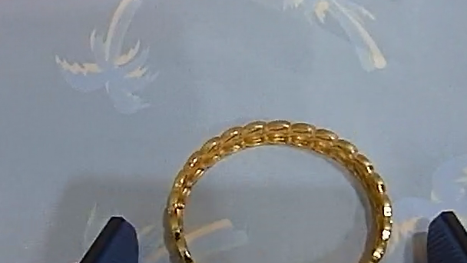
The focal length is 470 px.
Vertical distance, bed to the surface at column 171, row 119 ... 0.0 centimeters.
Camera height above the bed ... 12.1 centimeters.
